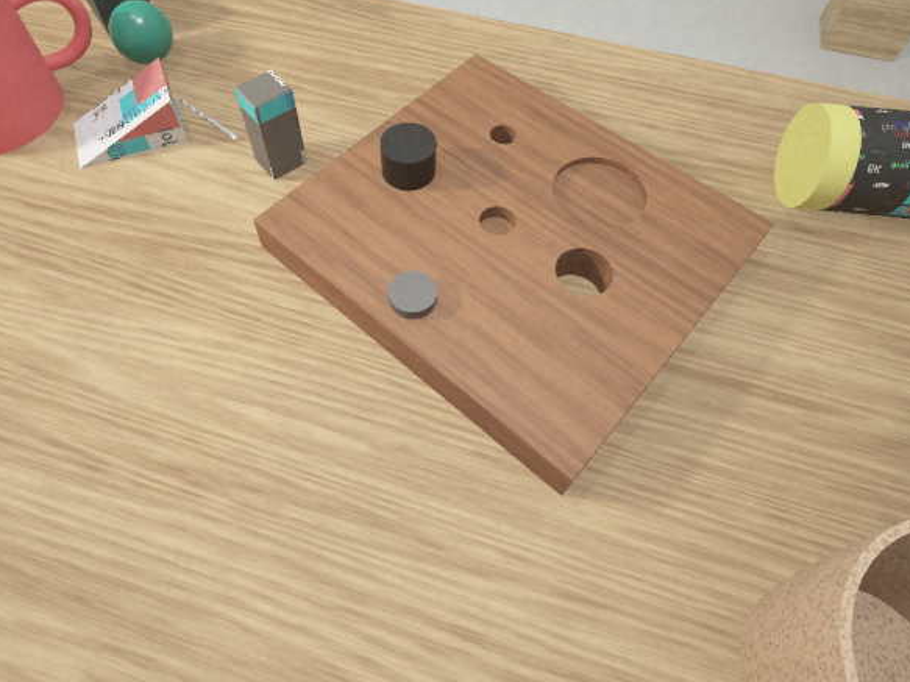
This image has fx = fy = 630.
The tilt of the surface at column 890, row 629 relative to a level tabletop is 0°.
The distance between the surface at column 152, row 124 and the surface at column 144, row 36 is 7.3 centimetres.
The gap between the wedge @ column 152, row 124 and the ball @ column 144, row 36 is 2.8 centimetres.
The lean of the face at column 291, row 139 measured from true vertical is 0°.
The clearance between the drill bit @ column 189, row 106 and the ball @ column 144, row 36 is 3.5 centimetres.
